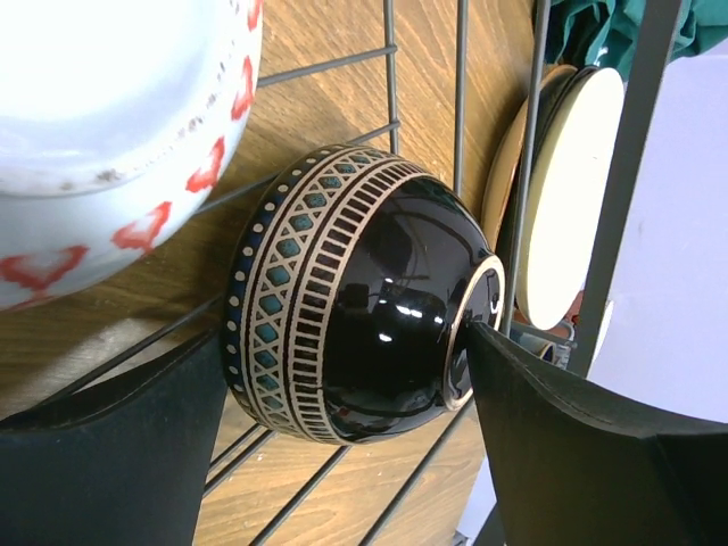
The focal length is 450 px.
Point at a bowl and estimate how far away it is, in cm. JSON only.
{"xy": [365, 270], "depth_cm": 11.5}
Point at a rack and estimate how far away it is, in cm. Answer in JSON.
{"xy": [655, 34], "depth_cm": 13.1}
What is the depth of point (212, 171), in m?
0.08
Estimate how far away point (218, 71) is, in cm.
6.1
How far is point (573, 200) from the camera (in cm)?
36.3
